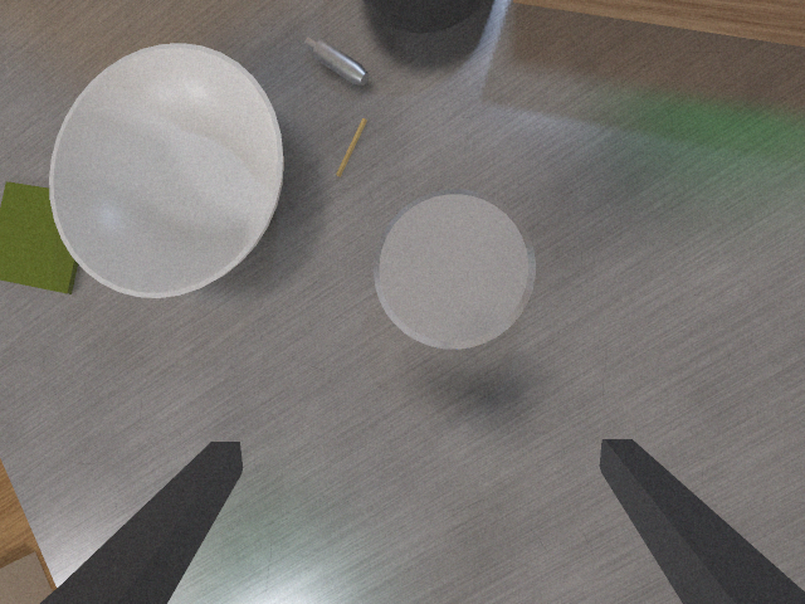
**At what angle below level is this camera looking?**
79 deg

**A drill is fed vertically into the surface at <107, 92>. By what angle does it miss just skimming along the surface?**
25 deg

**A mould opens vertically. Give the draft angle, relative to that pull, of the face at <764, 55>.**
90 deg

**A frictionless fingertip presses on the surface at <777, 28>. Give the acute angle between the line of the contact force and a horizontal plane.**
0 deg

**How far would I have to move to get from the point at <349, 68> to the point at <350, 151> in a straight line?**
1.9 inches

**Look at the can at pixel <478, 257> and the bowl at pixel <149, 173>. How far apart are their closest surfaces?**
2.4 inches

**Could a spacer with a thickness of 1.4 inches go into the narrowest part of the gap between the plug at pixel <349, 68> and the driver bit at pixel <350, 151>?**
No

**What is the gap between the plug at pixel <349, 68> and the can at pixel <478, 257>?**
3.5 inches

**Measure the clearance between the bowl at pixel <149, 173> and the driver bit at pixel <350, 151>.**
1.3 inches

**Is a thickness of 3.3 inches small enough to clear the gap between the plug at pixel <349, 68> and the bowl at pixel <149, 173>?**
No

